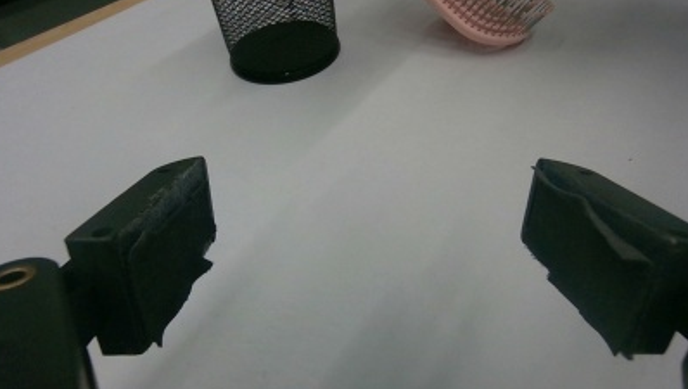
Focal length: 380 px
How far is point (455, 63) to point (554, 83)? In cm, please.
Around 6.3cm, point to point.
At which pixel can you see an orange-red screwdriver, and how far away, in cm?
No orange-red screwdriver in view, so I can't say.
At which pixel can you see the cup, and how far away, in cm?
(275, 28), 24.0cm
